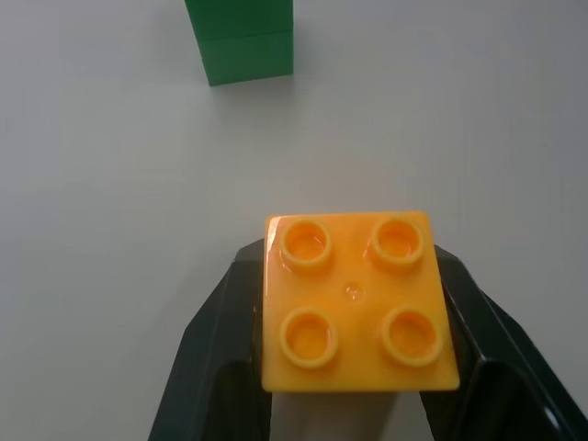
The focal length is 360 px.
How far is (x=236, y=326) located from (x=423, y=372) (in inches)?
1.32

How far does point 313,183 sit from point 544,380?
2.93 inches

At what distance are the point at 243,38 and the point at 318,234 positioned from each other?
0.268 ft

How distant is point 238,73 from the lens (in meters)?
0.132

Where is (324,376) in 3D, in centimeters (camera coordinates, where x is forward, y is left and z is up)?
(6.2, -0.5, -2.7)

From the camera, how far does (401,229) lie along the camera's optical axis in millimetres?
72

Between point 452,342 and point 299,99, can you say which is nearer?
point 452,342

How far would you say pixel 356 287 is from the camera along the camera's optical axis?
6.9 cm

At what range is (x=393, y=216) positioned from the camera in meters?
0.072

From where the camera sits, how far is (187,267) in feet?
0.330

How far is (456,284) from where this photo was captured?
0.242 ft

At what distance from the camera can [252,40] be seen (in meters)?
0.121

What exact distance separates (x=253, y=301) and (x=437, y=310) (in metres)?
0.035

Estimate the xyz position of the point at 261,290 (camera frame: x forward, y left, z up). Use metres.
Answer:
(0.075, 0.007, -0.014)

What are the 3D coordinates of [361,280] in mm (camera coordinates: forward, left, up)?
(69, -13, -11)

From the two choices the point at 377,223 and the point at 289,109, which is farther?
the point at 289,109

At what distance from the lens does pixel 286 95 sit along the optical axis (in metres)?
0.127

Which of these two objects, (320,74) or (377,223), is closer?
(377,223)

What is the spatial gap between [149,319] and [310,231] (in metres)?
0.052

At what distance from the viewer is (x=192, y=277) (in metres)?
0.099
